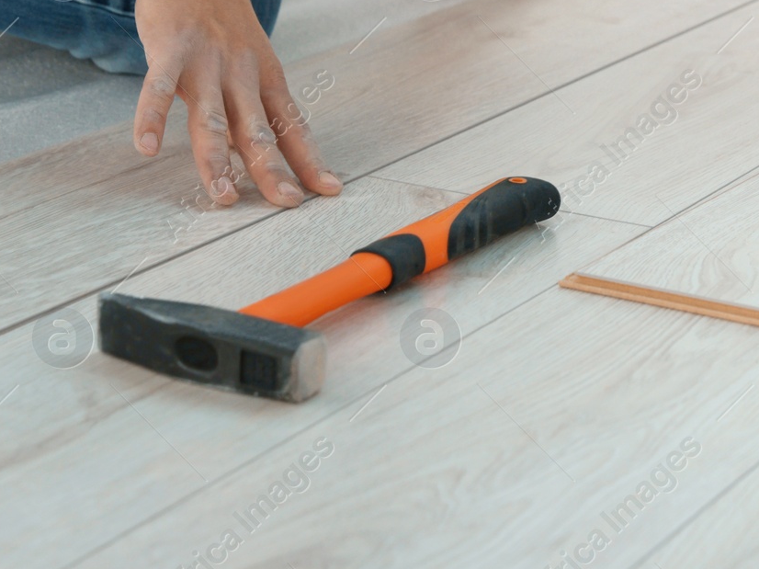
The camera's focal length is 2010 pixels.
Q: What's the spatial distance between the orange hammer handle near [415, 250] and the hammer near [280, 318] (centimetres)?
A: 9.3 cm.
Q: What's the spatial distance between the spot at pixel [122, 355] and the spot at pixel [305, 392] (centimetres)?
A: 10.6 cm.
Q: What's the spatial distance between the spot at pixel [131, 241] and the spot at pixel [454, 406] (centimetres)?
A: 29.2 cm.
